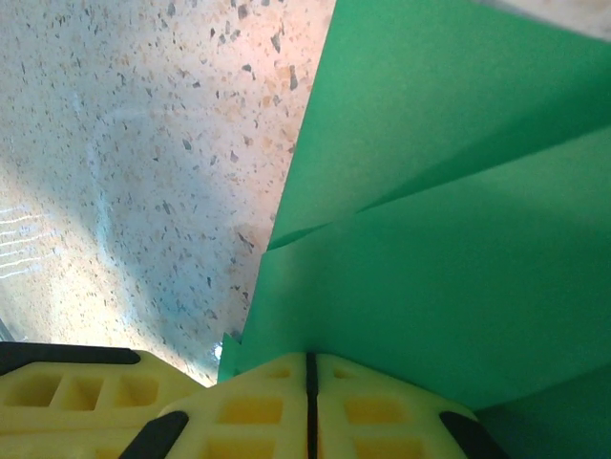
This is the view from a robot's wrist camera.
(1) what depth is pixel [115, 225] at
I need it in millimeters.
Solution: 157 mm.
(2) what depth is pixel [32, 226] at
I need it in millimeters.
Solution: 253 mm.
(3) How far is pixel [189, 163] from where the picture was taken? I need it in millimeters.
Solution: 110 mm.
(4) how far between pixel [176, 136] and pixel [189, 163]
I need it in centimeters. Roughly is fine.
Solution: 1 cm.
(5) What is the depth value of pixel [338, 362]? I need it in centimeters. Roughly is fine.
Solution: 8 cm.
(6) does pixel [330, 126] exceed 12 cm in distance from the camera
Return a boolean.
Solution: False
